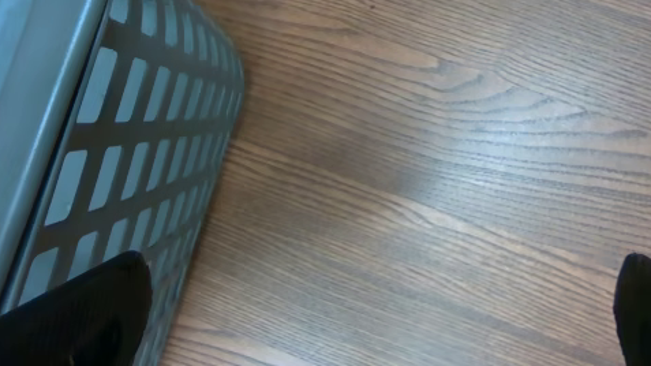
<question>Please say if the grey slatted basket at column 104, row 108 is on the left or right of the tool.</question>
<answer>left</answer>
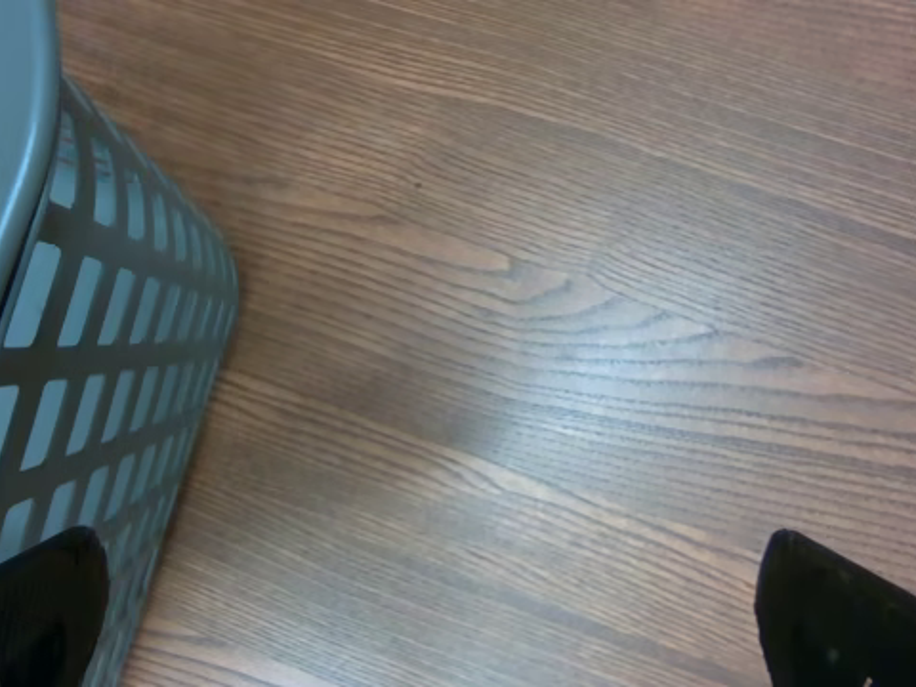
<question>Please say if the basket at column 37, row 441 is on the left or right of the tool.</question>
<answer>left</answer>
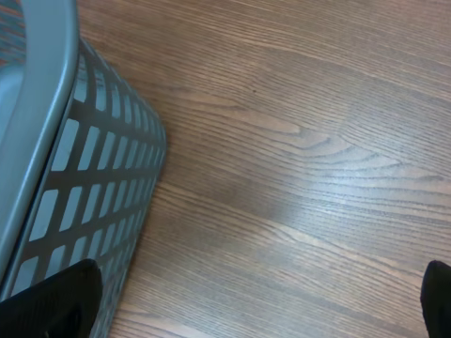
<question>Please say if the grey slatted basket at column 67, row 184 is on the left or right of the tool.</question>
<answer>left</answer>
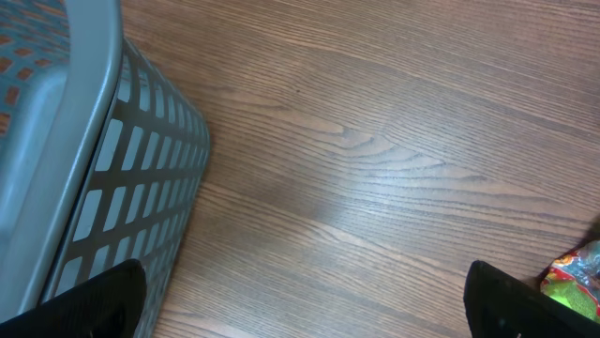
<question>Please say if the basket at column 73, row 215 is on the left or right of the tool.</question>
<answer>left</answer>
